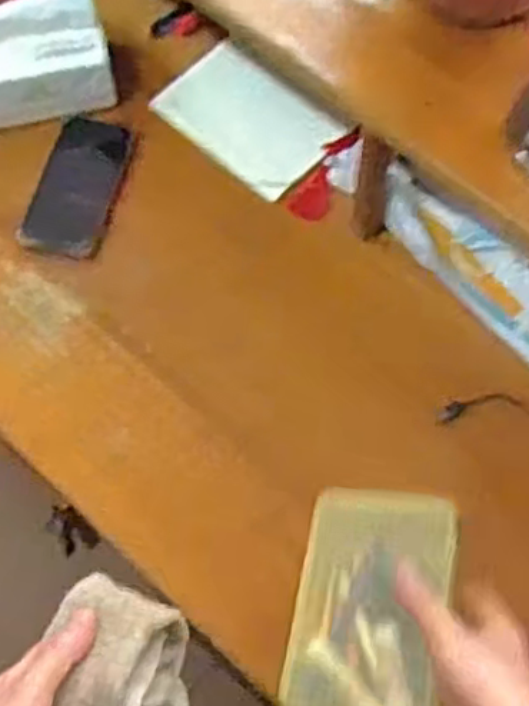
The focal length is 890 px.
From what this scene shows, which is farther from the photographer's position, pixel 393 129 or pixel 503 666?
pixel 393 129

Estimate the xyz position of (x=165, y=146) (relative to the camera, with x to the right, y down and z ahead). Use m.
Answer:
(-0.103, -0.212, 0.949)

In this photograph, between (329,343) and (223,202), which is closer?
(329,343)

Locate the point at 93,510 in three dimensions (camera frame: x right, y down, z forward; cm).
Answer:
(-14.8, 13.7, 76.0)

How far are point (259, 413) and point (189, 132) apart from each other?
1.098ft

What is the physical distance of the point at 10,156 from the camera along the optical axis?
0.934 m

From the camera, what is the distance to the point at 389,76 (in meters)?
0.727

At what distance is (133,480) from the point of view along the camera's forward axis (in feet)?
2.524

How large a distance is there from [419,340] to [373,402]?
75 mm

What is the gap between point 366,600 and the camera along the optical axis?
2.236 ft

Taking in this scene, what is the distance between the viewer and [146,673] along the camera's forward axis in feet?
1.743

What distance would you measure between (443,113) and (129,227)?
0.337 m

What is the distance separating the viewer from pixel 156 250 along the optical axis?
2.913 ft

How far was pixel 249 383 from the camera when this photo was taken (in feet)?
2.662

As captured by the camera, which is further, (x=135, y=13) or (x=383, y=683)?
(x=135, y=13)

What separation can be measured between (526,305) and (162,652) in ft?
1.563

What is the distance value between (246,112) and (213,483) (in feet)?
1.383

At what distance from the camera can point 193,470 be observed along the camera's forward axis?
2.544 ft

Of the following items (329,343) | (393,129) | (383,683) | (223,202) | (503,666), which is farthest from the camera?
(223,202)

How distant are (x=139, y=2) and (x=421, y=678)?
0.762m

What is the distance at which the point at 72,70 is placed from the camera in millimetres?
926

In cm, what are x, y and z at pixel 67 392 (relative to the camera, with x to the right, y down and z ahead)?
(-17.9, 3.6, 81.0)

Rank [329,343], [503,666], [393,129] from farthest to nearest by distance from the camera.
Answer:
[329,343], [393,129], [503,666]
